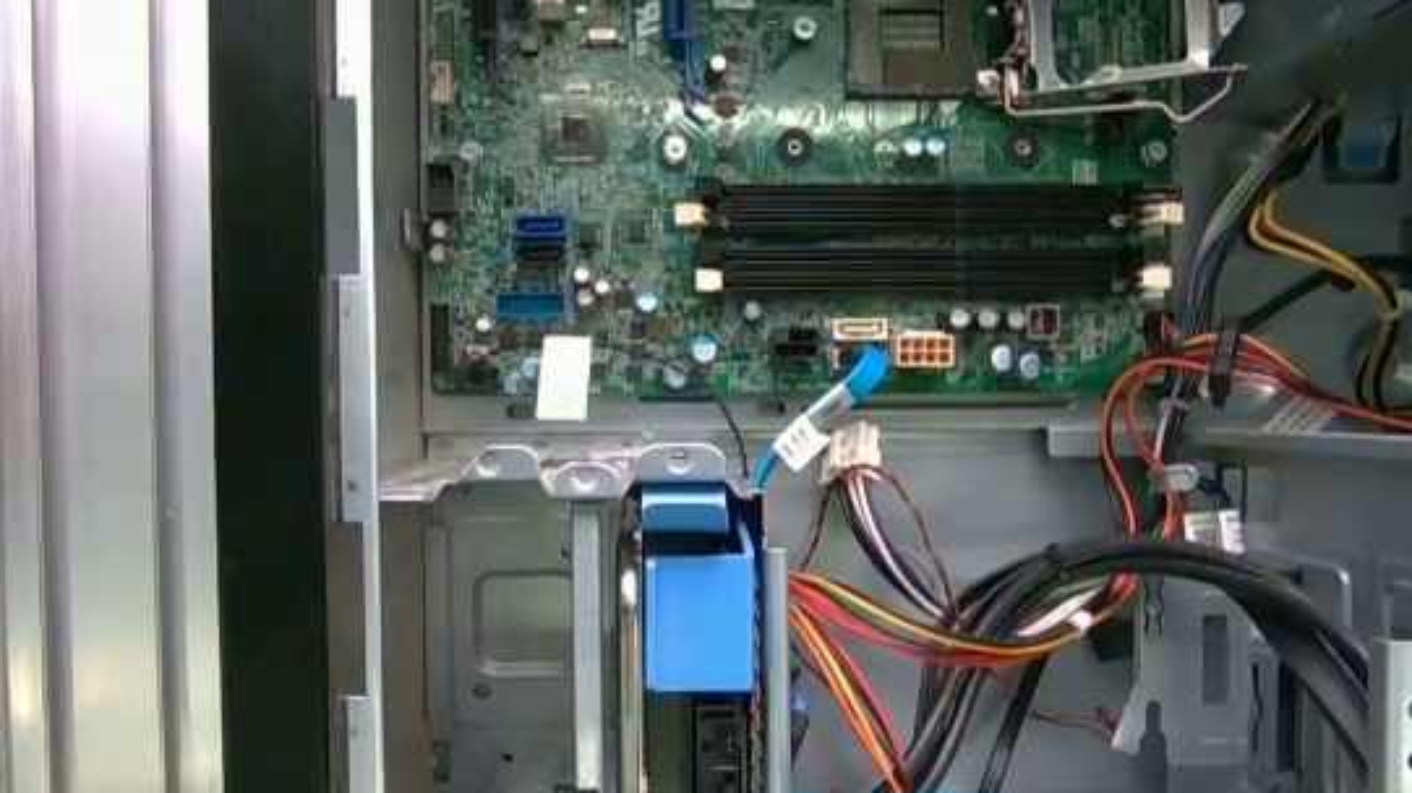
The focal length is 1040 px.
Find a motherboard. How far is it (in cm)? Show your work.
Position in the image: (729, 24)
Endpoints: (426, 95), (1128, 95)
Apparent size = 1128 - 426 = 702 px
Real size ≈ 22.4 cm
Distance = focal length × real size / apparent size = 1040 × 22.4 / 702 = 33.2 cm
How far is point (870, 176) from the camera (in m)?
0.336
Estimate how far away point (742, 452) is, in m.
0.344
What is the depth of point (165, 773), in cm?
35.6
